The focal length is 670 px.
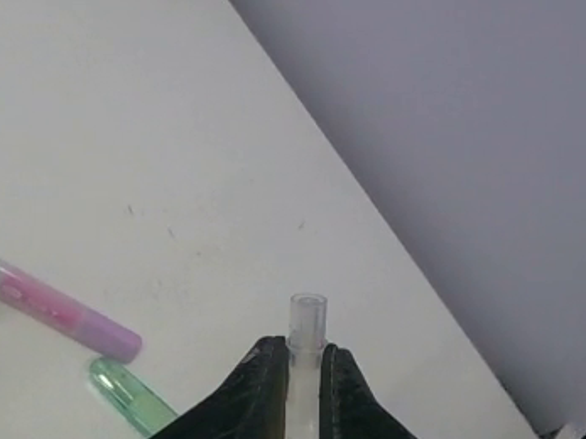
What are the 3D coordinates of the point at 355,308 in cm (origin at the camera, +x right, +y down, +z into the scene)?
(6.1, 8.6, 63.3)

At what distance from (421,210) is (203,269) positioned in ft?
0.986

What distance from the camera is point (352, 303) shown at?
0.635 m

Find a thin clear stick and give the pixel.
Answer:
(308, 333)

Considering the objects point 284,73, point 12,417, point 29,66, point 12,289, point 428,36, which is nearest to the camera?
point 12,417

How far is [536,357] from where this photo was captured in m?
0.710

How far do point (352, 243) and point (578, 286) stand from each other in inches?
9.36

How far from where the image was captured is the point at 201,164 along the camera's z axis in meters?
0.626

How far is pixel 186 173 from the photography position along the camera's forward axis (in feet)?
1.999

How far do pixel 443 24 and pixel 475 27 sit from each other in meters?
0.036

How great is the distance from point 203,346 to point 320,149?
0.310 metres

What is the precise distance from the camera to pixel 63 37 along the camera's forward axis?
62.0 cm

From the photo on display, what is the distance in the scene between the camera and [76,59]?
613 millimetres

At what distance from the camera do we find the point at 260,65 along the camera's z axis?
77.1cm

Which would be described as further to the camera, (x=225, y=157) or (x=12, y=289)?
(x=225, y=157)

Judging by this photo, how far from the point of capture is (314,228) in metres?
0.665

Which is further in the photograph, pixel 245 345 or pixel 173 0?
pixel 173 0

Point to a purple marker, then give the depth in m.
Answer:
(56, 308), 0.445 m

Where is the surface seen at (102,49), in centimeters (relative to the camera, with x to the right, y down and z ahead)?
(-17.5, -15.5, 64.0)
